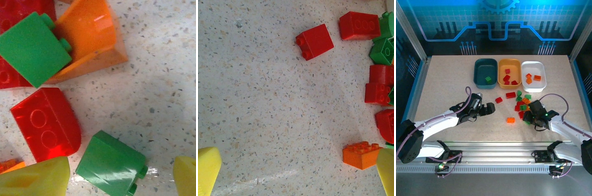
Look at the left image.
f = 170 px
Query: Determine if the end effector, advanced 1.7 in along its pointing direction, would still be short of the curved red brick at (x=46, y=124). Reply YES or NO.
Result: NO.
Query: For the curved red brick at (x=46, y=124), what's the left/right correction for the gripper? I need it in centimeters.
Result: Left by 5.0 cm.
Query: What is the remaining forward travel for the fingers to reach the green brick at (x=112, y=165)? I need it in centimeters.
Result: 1.1 cm.
